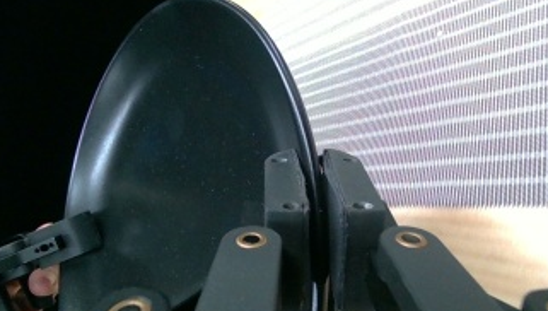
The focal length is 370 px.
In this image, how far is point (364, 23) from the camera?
306 millimetres

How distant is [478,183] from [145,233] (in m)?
0.177

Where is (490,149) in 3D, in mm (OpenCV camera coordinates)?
(112, -3, 190)

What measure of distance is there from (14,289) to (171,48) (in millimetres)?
178

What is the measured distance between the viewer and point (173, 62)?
0.208m

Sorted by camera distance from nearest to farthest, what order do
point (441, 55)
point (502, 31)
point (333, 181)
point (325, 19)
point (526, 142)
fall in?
point (333, 181), point (526, 142), point (502, 31), point (441, 55), point (325, 19)

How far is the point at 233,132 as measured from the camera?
173 millimetres

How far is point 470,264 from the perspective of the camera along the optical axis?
0.177 m

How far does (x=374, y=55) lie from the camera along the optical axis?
0.925 feet

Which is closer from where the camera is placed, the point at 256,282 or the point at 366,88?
the point at 256,282

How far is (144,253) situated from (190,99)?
86 mm

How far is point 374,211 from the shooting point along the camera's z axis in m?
0.074

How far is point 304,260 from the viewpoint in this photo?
7.8 cm

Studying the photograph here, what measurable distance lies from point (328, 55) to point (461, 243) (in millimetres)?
202

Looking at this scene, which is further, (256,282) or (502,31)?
(502,31)

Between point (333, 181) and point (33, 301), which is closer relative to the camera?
point (333, 181)

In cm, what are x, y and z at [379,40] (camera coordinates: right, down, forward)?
(8.1, -8.9, 28.4)

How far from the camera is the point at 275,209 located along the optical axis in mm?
76

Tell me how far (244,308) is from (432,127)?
0.648 feet

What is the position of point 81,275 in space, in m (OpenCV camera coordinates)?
(-0.117, 0.073, 0.224)

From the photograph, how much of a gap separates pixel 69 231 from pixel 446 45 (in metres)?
0.258

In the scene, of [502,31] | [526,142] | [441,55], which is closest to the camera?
[526,142]

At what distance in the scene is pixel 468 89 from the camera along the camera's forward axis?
0.211 meters
